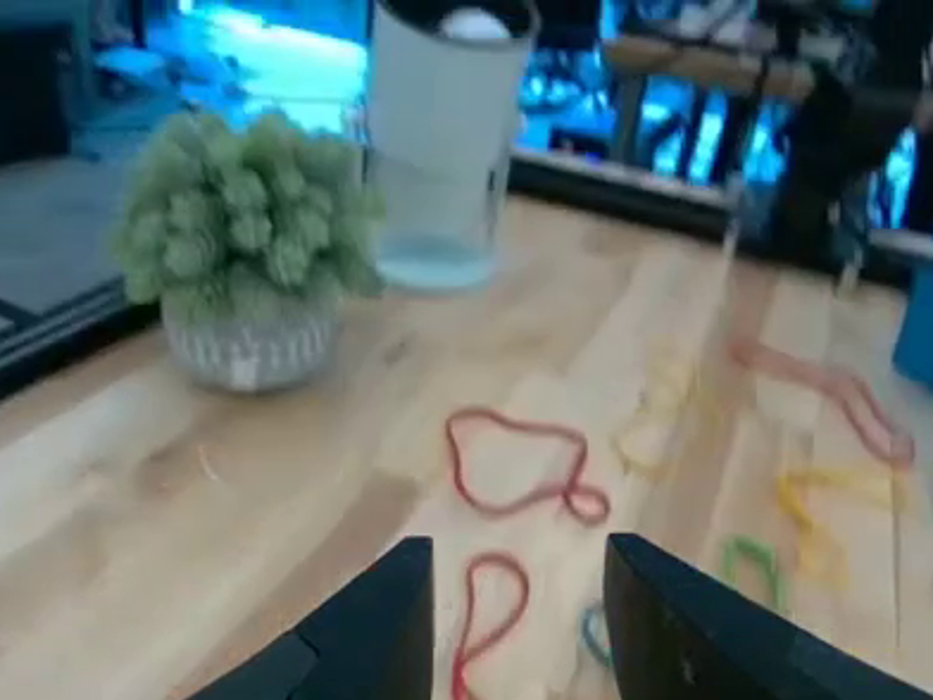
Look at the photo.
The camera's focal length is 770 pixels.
The width across the spiky green plant ball works out to 12.7 centimeters.
The distance between the camera and the spiky green plant ball comes out to 36.1 centimeters.
